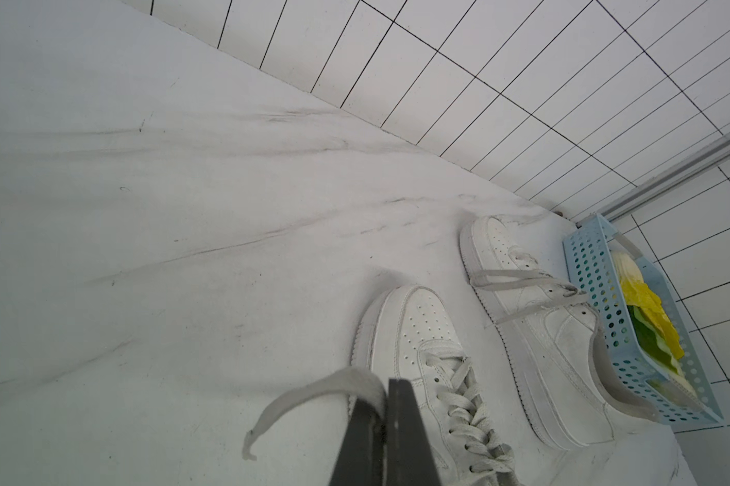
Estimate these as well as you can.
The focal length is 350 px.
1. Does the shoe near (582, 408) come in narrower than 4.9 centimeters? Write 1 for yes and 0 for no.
0
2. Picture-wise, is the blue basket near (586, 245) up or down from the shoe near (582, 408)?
Up
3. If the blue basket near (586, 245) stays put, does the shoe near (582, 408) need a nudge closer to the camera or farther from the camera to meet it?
Farther
